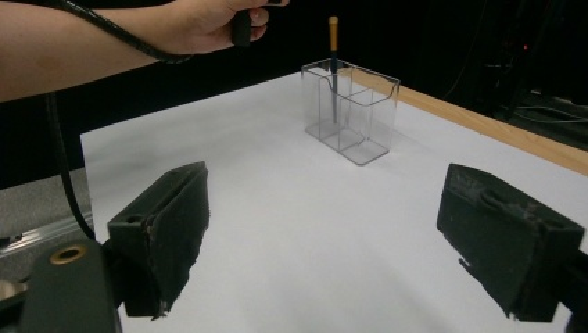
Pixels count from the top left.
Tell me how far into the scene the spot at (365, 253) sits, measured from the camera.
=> 28.7cm
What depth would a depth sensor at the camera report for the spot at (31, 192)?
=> 146.1cm
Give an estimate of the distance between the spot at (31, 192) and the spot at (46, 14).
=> 159.1cm
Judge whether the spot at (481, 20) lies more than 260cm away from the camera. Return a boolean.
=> False
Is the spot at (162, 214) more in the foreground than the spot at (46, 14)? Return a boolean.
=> True
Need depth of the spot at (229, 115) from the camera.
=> 53.7cm
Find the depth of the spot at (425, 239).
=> 29.5cm
